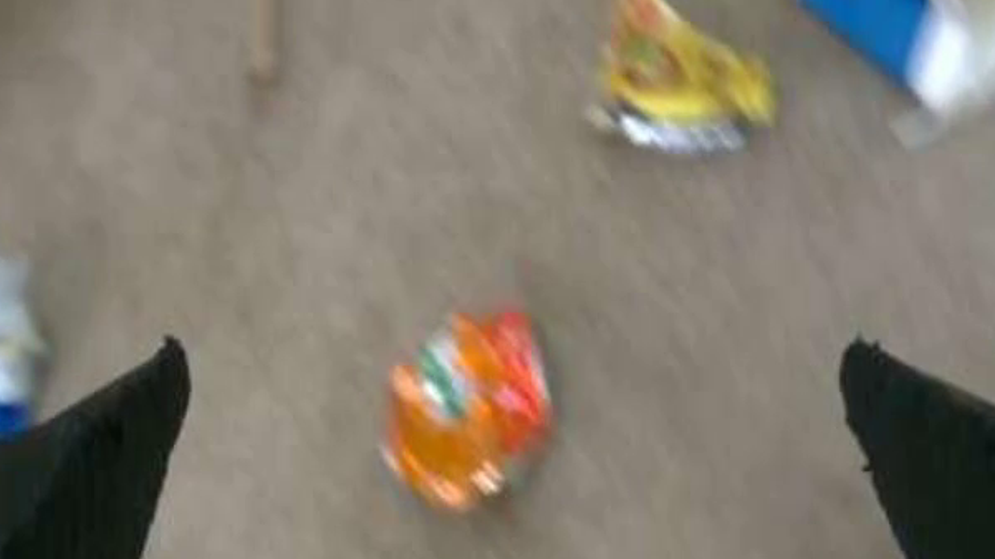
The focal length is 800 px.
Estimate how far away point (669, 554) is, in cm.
39.7
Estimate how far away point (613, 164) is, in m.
0.469
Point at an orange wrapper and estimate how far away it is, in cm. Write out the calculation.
Position in the image: (467, 407)
Opposite edges: (388, 411), (550, 411)
Apparent size = 550 - 388 = 162 px
Actual size ≈ 9.0 cm
Depth = focal length × actual size / apparent size = 800 × 9.0 / 162 = 44.4 cm
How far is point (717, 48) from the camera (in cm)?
42.9
